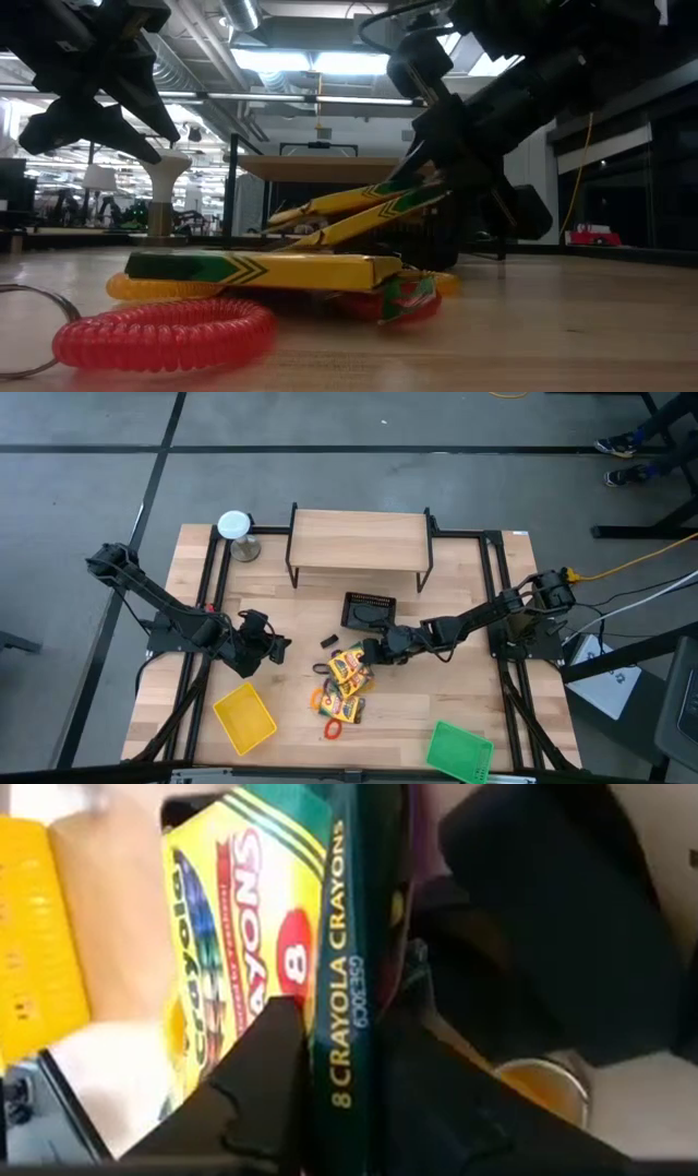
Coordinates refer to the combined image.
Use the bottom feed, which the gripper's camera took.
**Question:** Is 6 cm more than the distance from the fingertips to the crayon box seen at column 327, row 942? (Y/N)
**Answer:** Y

